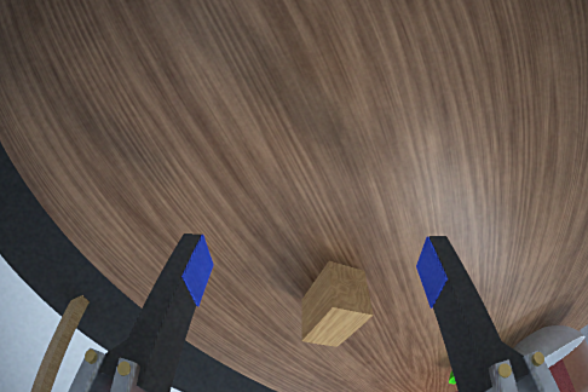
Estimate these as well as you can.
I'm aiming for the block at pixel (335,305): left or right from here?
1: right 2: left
1
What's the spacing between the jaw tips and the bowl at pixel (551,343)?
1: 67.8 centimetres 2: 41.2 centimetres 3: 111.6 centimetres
2
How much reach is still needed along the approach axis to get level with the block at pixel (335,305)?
0.6 centimetres
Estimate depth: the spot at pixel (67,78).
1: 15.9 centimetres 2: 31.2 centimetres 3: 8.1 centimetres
3
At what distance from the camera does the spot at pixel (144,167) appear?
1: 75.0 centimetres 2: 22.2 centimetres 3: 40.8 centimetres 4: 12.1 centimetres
4
